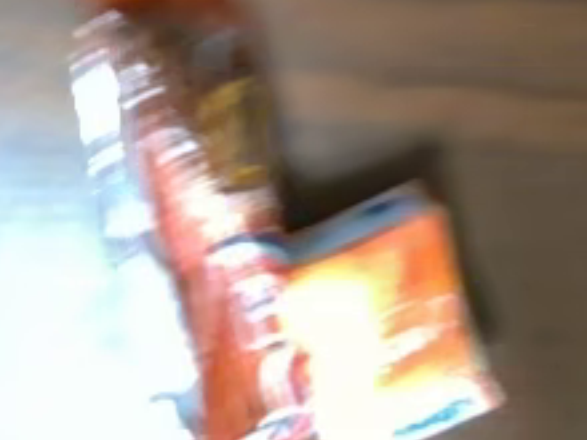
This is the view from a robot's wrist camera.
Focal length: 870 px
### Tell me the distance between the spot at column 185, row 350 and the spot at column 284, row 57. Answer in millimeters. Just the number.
92

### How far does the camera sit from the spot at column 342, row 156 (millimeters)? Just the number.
263

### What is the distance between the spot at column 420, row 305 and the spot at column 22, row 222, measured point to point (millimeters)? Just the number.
120

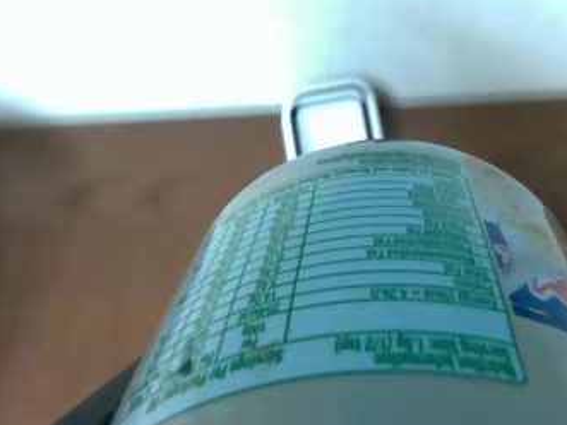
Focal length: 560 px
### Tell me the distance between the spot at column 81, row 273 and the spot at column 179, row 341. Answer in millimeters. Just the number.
555

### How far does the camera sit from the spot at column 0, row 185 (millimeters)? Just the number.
662

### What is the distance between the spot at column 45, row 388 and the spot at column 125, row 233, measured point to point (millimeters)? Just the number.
156

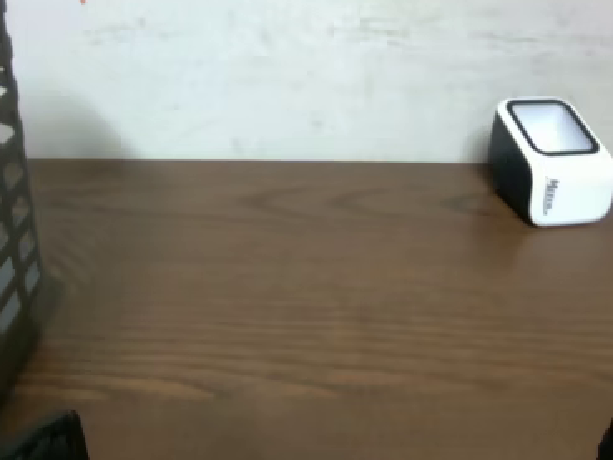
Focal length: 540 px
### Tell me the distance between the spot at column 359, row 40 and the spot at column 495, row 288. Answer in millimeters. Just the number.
294

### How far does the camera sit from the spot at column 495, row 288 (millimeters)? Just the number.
407

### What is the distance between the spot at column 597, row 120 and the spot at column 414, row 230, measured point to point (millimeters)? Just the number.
286

